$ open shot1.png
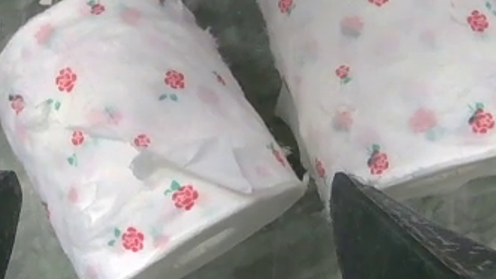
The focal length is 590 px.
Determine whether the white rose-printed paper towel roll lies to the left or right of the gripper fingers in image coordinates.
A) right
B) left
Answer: B) left
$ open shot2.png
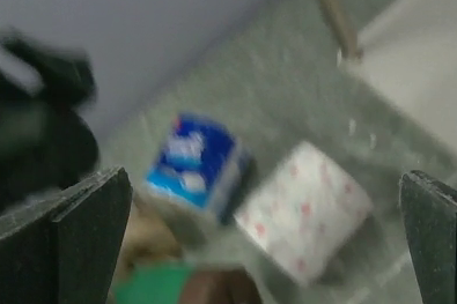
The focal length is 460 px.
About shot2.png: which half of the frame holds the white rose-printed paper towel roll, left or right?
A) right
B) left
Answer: A) right
